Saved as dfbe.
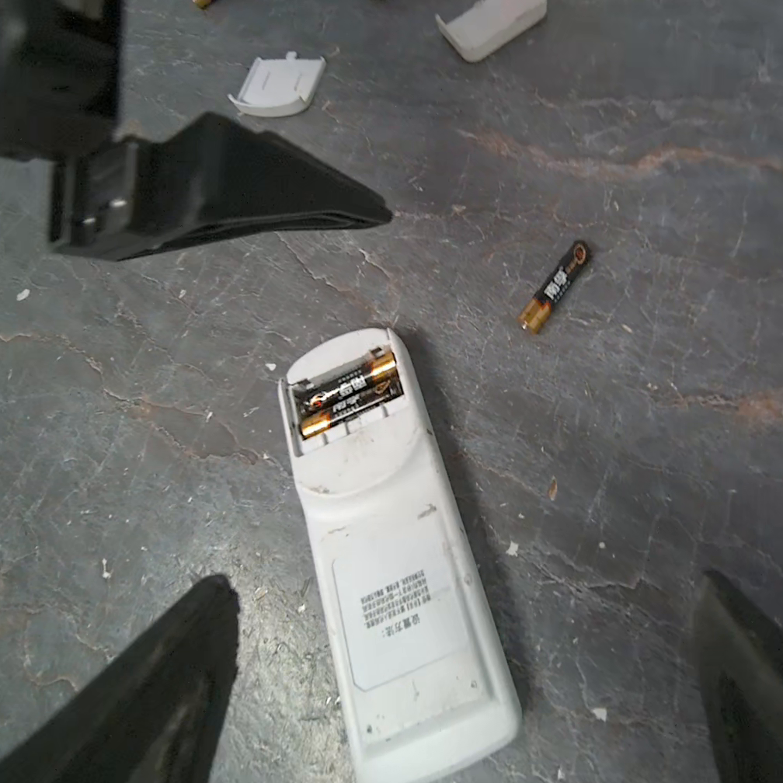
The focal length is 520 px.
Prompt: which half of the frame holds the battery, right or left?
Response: Right.

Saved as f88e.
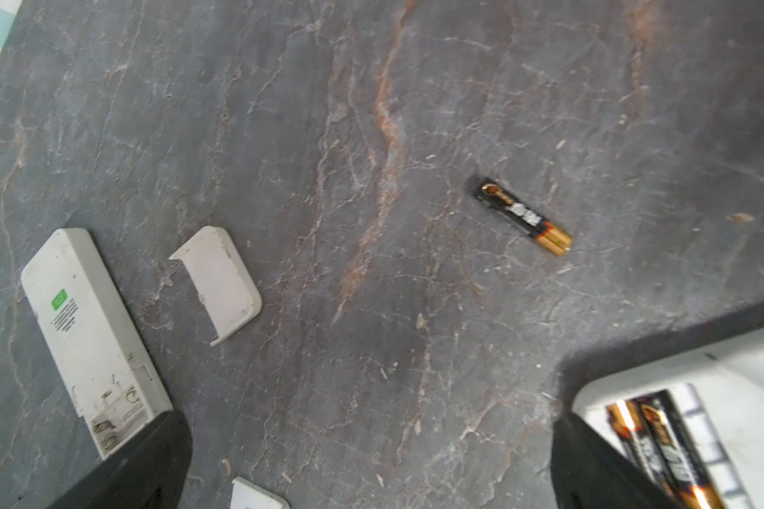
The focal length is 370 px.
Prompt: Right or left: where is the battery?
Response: Right.

